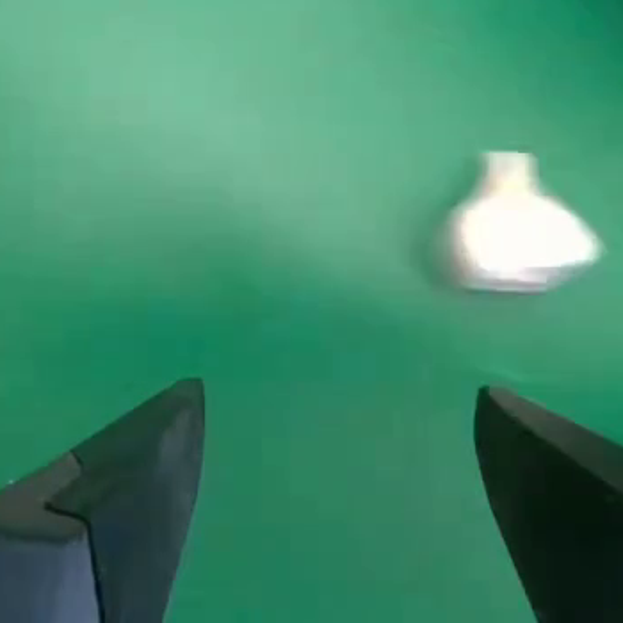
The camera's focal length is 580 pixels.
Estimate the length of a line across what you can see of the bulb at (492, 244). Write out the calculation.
Actual span ≈ 4.1 cm
Opposite edges: (449, 279), (553, 196)
Span in the image = sqrt((553 - 449)^2 + (279 - 196)^2) = 133 px
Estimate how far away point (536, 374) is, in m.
0.187
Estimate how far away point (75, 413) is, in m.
0.171
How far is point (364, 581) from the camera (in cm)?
18.8
